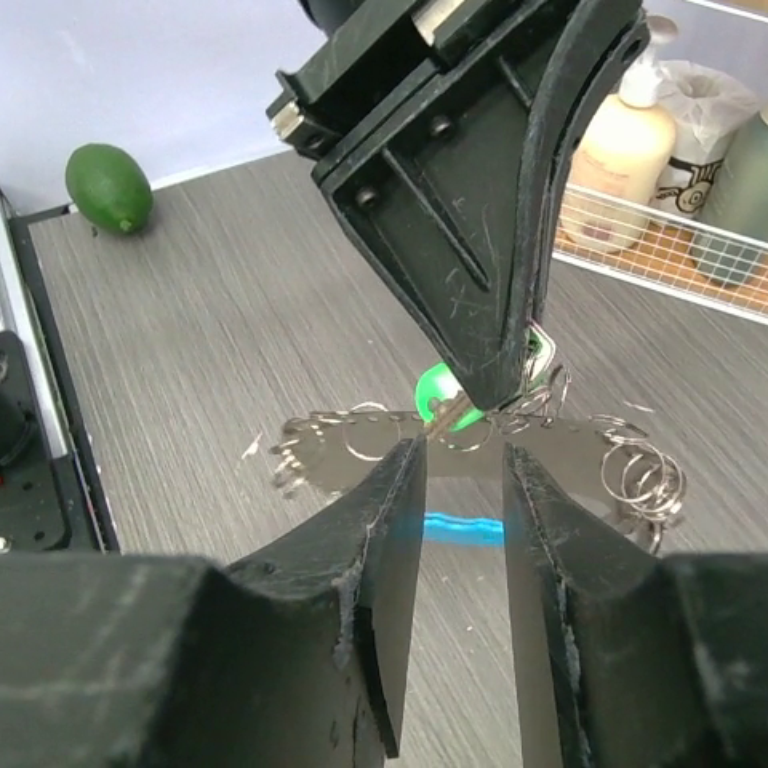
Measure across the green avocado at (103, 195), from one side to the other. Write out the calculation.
Real size ≈ 6.4 cm
Edge pixels: (84, 215), (137, 162)
Apparent size = √((137 − 84)² + (215 − 162)²) = 75 px
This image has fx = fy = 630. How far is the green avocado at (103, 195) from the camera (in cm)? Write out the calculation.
Distance = focal length × real size ÷ apparent size = 630 × 6.4 ÷ 75 = 53.8 cm
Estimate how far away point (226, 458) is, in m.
0.443
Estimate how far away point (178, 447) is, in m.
0.446
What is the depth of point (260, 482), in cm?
43.4
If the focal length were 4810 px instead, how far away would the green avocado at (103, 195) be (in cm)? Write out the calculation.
Distance = focal length × real size ÷ apparent size = 4810 × 6.4 ÷ 75 = 410.5 cm
